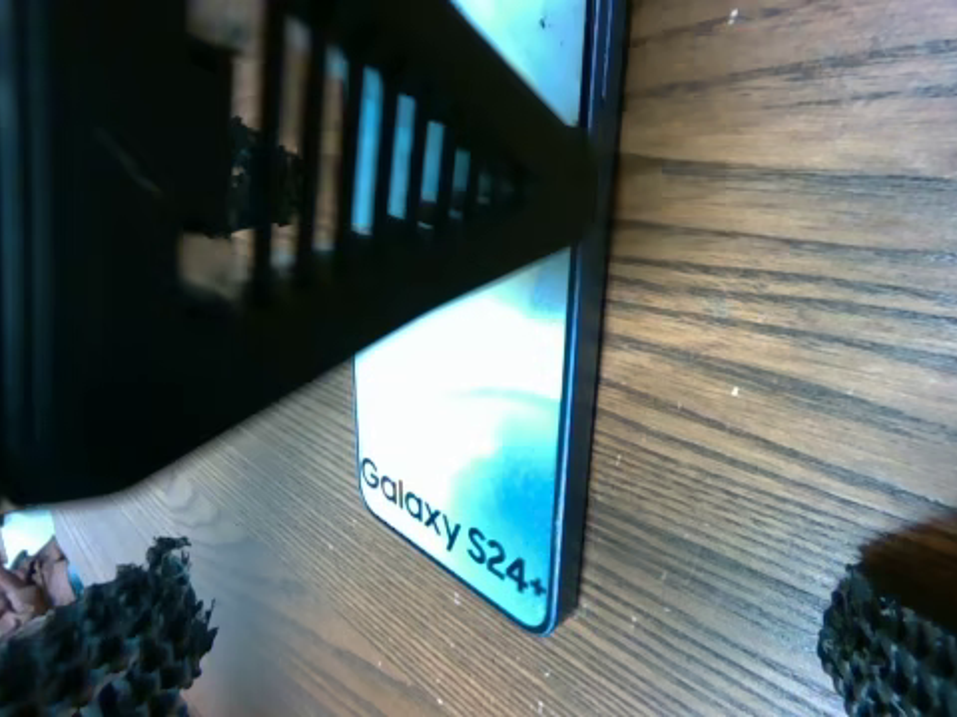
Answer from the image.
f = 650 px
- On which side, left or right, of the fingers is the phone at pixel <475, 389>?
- Left, no doubt.
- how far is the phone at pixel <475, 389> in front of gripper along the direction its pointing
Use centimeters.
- 5.6 centimetres.
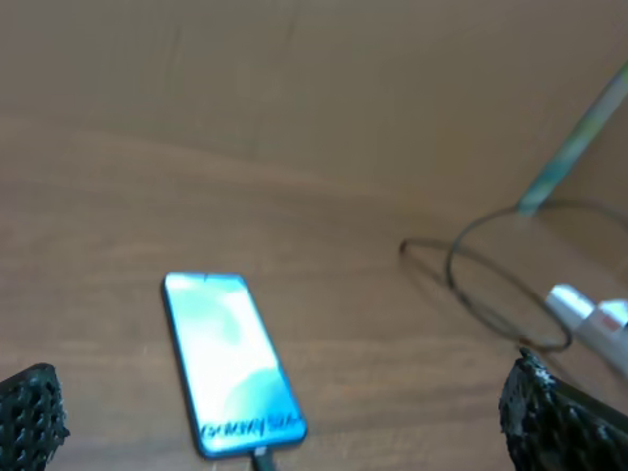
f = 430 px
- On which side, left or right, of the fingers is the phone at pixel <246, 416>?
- Left, no doubt.
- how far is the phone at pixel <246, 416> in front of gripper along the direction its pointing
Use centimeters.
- 12.4 centimetres.
